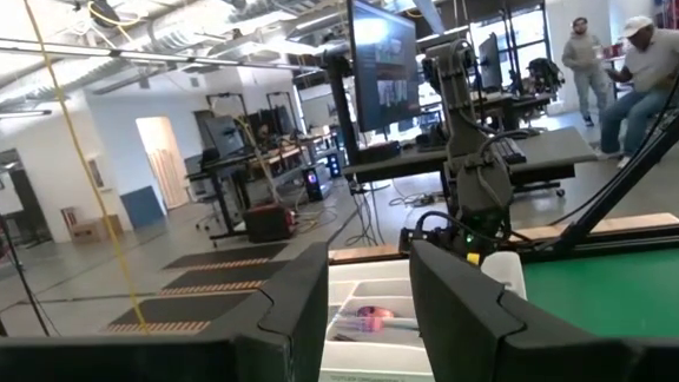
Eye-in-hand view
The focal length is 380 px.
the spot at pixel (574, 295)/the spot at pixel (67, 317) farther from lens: spot at pixel (67, 317)
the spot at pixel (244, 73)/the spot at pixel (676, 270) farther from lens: spot at pixel (244, 73)
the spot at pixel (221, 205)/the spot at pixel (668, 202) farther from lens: spot at pixel (221, 205)
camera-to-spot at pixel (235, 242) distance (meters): 4.5
